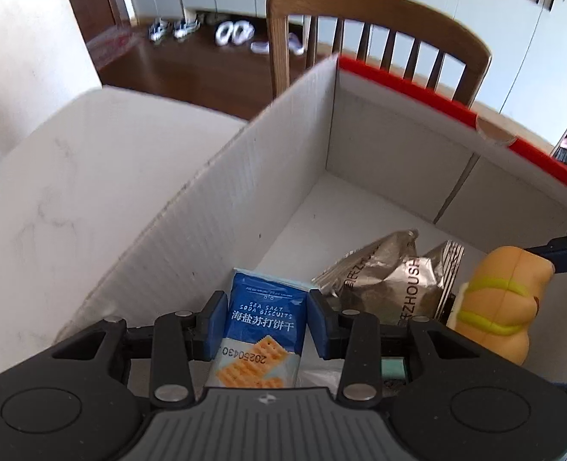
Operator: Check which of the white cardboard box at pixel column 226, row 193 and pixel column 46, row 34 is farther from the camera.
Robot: Farther: pixel column 46, row 34
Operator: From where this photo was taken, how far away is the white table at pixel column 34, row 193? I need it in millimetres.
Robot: Roughly 257 mm from the viewpoint.
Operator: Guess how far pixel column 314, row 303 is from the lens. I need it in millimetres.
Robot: I'd say 132 mm.
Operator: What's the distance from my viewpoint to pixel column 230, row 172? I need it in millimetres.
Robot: I'd say 139 mm.
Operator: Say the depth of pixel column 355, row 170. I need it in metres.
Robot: Somewhere near 0.243 m.
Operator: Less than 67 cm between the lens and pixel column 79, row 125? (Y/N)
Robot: Y
